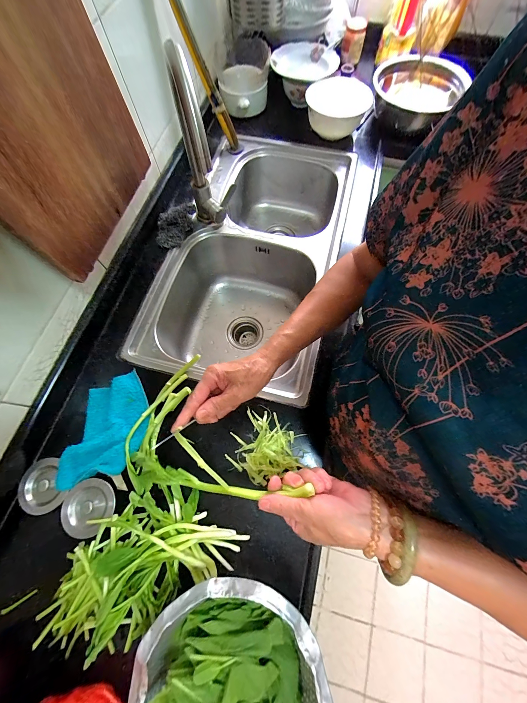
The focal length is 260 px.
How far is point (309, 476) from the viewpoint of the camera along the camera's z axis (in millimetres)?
316

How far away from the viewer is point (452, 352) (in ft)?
0.597

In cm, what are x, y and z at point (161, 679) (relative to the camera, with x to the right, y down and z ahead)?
(-13.4, 43.2, 34.0)

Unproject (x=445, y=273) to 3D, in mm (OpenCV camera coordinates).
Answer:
(131, -56, 187)

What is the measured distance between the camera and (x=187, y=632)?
361 mm

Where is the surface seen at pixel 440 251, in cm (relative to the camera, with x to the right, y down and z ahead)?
(12.9, -7.3, 18.8)

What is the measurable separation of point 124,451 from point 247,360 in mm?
307

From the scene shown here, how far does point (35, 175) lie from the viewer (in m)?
0.341

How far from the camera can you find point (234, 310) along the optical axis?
854 millimetres

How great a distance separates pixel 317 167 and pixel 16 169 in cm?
81.0

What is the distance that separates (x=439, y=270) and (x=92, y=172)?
52.7 cm

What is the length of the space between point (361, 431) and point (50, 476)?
21.64 inches

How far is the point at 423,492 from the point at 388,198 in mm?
314

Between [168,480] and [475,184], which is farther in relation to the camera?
[168,480]

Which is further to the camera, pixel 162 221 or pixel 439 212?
pixel 162 221

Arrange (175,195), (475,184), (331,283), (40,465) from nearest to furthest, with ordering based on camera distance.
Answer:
(475,184), (331,283), (40,465), (175,195)

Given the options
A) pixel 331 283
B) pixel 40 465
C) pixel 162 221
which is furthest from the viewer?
pixel 162 221

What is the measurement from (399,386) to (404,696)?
1514 millimetres

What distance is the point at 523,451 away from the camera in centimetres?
15.5

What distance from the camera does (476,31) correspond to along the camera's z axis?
0.907 metres

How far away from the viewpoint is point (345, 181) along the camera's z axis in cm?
75.2

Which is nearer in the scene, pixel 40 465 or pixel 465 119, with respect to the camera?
pixel 465 119

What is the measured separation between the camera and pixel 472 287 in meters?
0.174
